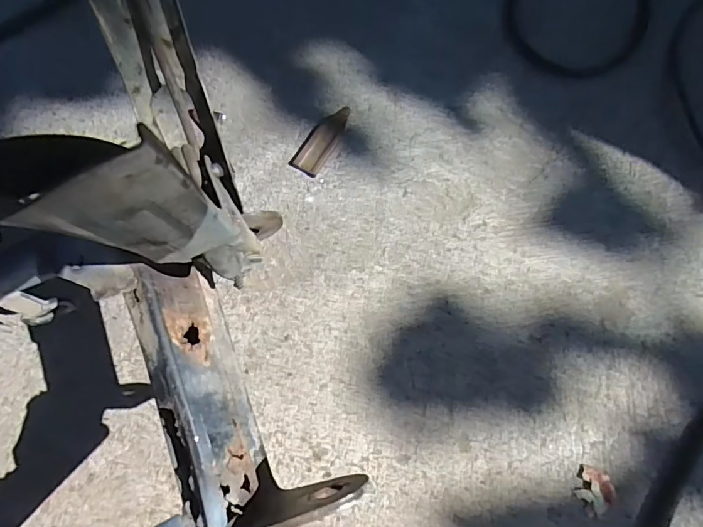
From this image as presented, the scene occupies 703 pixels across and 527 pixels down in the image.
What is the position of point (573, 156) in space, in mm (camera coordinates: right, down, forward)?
(180, -87, 406)

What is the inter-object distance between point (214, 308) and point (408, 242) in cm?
19.8

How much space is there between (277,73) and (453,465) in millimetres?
343

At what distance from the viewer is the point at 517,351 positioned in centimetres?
37.2

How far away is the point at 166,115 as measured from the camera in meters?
0.401

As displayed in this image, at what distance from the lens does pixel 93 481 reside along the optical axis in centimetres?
34.2

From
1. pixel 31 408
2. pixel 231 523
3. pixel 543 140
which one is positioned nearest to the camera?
pixel 231 523

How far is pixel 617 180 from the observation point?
0.403m

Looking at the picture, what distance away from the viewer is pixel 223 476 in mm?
183

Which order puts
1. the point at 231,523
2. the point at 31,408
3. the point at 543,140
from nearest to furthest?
the point at 231,523, the point at 31,408, the point at 543,140

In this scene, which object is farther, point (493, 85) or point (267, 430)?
point (493, 85)

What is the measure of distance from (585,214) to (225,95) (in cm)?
31.0

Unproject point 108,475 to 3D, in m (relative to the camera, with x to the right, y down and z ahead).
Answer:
(-0.174, 0.152, 0.342)

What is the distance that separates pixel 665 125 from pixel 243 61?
0.357 metres

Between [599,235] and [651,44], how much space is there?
0.180 m

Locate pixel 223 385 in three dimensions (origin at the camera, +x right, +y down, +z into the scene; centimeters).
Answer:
(-5.4, 5.1, 20.2)

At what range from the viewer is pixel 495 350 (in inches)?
14.63

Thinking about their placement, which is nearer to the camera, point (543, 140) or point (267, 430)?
point (267, 430)

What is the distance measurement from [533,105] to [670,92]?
11.5 centimetres

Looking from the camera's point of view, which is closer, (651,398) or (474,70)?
(651,398)

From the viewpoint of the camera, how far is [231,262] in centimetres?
16.0

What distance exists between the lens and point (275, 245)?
1.269 feet

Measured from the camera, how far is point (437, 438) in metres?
0.358
